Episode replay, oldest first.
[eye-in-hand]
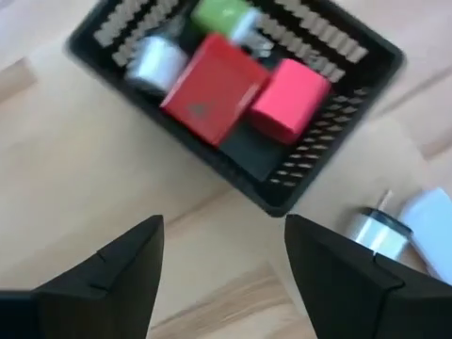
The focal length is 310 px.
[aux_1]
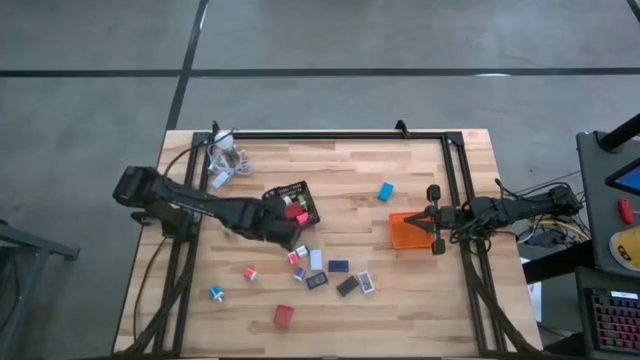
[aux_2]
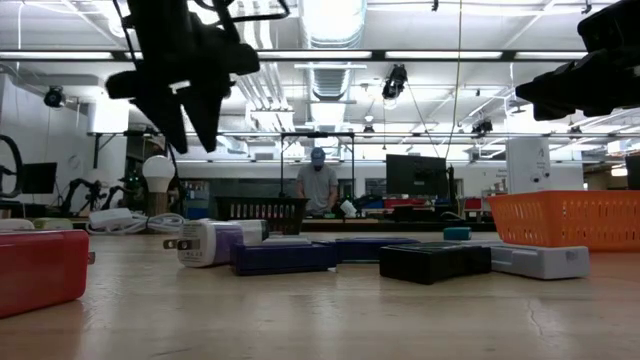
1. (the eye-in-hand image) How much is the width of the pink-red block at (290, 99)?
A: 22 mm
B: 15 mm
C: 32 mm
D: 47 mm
C
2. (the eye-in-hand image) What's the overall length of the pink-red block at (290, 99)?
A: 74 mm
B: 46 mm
B
